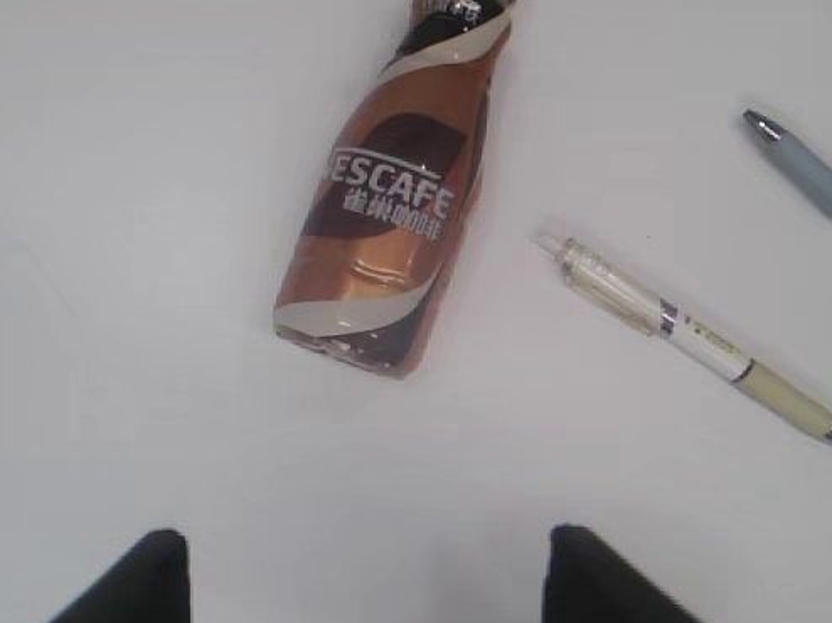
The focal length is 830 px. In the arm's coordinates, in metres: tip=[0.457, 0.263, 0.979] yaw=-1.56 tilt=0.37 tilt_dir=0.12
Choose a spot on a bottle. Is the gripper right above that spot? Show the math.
Bottle: at (381, 236)
Where the gripper would land: (380, 447)
Gap right in the picture ≈ 0.000 m
Gap up in the picture ≈ 0.078 m
Picture right, in the arm's axes = (cos(yaw), sin(yaw)) = (cos(-1.56), sin(-1.56)) = (0.011, -1.000)
Picture up, in the arm's axes = (-sin(yaw), cos(yaw)) = (1.000, 0.011)
Move = gap right · picture right + gap up · picture up = 0.000 · (0.011, -1.000) + 0.078 · (1.000, 0.011) = (0.078, 0.001) m
New position = tip + move = (0.457, 0.263) + (0.078, 0.001) = (0.535, 0.264) m
Distance to move = √(0.078² + 0.001²) = 0.078 m
Lined up (within 0.02 m)? 0.078 ≥ 0.02, so no
